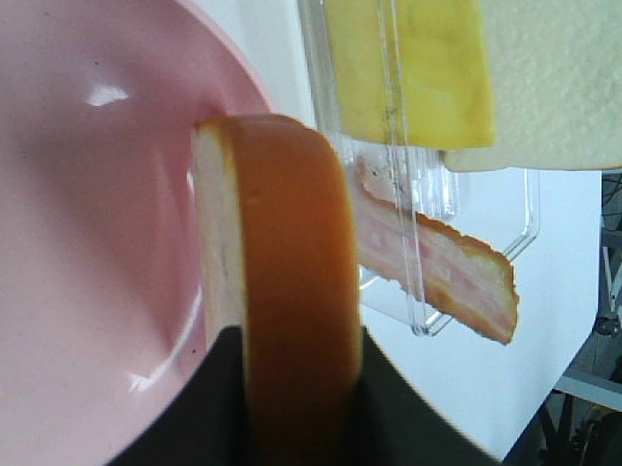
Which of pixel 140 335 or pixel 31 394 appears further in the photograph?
pixel 140 335

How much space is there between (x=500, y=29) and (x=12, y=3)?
0.772 feet

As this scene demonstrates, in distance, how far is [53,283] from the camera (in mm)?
190

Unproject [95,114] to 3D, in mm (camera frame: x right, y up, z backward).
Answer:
(-70, 38, -190)

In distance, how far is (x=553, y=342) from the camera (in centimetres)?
58.6

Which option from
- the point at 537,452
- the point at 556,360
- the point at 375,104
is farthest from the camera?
the point at 537,452

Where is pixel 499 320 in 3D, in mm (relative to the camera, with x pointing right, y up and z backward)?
(74, -35, -240)

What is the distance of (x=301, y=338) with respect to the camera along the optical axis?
8.5cm

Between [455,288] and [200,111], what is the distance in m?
0.130

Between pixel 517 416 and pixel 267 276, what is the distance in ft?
1.708

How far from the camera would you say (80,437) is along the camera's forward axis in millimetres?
207

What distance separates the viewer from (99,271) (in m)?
0.202

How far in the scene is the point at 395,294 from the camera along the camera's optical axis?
11.36 inches

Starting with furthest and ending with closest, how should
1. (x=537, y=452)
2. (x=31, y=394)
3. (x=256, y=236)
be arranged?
(x=537, y=452)
(x=31, y=394)
(x=256, y=236)

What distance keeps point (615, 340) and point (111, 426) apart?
4.009 meters

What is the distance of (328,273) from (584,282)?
61.0 cm

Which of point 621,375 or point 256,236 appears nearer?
point 256,236

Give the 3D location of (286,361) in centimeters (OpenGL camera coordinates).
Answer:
(-0.4, -1.8, -8.5)

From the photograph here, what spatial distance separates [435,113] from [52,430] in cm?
17.8

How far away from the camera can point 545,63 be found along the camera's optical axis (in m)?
0.302

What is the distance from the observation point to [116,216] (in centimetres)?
20.2

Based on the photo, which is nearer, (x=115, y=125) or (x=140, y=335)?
(x=115, y=125)

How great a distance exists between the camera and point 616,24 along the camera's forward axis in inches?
11.00
